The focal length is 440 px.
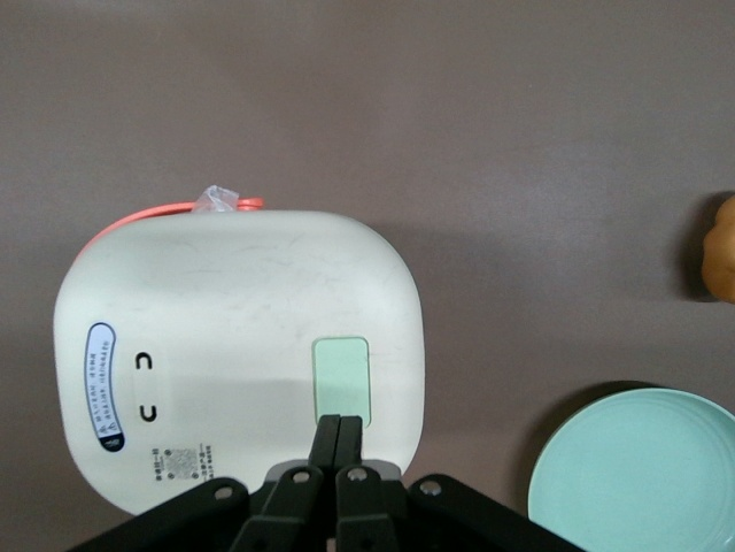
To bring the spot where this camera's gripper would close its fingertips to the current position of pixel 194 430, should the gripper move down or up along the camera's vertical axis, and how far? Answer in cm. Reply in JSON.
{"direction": "down", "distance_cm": 2.0}

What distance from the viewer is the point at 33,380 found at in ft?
1.350

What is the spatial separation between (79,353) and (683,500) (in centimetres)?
47.3

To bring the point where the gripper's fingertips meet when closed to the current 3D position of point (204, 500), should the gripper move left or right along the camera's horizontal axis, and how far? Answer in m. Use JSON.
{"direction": "left", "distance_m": 0.028}

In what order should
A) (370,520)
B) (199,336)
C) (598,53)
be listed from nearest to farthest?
(370,520) < (199,336) < (598,53)

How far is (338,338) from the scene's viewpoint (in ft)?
0.675

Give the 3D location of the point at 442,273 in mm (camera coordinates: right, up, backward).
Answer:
(61, 3, -384)

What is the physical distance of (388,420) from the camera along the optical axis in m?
0.215

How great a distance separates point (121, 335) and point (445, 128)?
289 mm

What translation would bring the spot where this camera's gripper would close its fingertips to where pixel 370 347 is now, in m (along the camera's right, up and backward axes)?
(0.009, 0.020, -0.053)

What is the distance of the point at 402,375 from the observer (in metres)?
0.215

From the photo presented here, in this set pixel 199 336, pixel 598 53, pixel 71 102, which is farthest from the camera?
pixel 71 102

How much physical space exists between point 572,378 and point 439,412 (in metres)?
0.120

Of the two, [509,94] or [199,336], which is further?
[509,94]

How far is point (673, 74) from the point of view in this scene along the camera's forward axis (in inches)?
14.20

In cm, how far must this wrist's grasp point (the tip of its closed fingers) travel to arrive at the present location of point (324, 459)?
3.5

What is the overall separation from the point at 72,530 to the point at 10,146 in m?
0.364

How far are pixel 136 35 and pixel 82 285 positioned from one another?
0.282m

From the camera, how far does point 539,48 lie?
0.364 metres

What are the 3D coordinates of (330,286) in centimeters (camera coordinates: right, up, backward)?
(-2.0, -0.5, -20.6)

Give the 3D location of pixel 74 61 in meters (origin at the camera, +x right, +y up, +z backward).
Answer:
(-0.262, 0.189, -0.384)

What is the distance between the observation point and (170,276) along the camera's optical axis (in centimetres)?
20.7

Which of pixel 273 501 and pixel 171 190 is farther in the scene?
pixel 171 190

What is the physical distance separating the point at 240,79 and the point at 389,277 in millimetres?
264

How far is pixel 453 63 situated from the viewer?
0.368m

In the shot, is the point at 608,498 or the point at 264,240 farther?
the point at 608,498

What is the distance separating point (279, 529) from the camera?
0.081m
